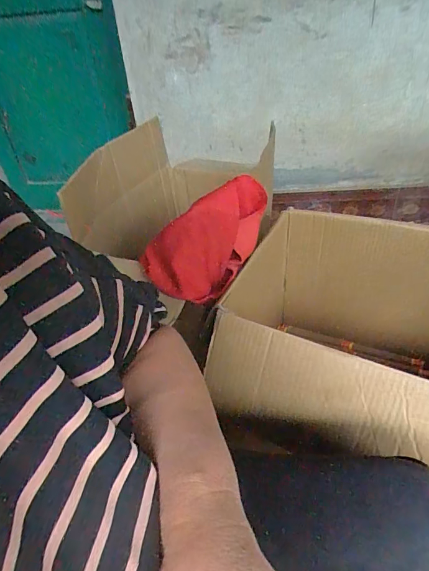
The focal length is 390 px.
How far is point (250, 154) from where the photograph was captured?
121.5cm

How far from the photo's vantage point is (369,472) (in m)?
0.37

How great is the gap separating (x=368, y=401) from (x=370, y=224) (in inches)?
14.04

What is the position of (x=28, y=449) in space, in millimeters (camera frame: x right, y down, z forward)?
(-77, 68, 161)

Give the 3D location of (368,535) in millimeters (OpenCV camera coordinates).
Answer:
(132, 215, 333)

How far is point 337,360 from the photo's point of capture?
48.3 centimetres

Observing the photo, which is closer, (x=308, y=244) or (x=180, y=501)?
(x=180, y=501)

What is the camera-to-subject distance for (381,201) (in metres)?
1.28

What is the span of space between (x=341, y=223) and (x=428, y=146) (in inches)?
27.39

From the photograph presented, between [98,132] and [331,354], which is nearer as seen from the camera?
[331,354]

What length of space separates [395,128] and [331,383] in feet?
3.19

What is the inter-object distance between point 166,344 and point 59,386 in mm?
129

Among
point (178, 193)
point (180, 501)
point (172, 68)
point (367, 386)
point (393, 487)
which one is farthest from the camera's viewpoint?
point (172, 68)

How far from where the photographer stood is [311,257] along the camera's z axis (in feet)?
2.71

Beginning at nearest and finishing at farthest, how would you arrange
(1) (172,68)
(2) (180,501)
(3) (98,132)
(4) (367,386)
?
(2) (180,501), (4) (367,386), (1) (172,68), (3) (98,132)

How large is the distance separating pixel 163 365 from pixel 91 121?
1.38 meters

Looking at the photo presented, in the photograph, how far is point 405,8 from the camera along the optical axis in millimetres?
986

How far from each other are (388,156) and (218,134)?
20.93 inches

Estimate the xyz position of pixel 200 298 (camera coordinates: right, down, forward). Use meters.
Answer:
(-0.022, 0.020, 0.607)

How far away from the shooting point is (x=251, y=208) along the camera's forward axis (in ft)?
2.06

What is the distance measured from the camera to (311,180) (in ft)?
4.17

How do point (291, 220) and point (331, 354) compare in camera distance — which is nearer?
point (331, 354)

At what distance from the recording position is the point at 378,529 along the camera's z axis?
0.33m
